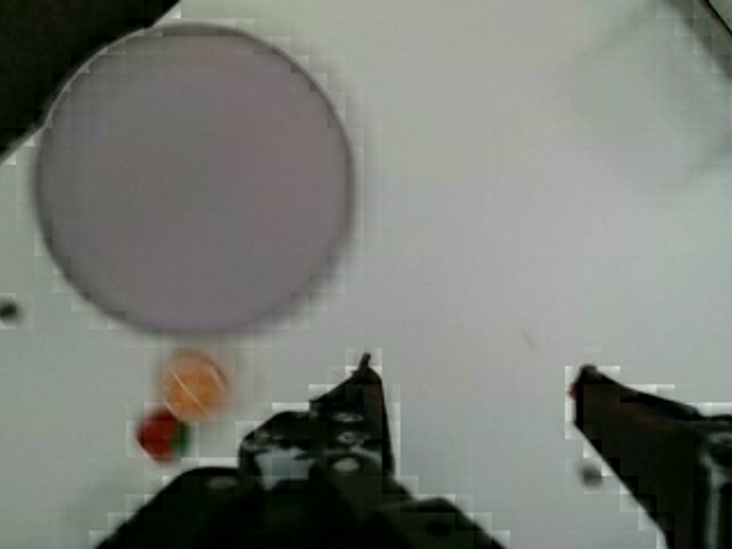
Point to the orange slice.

195,385

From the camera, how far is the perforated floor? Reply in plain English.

I can't see the perforated floor here.

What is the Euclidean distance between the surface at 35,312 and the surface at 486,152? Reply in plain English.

Going straight from the surface at 35,312 to the surface at 486,152 covers 375 mm.

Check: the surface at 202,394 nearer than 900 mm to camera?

Yes

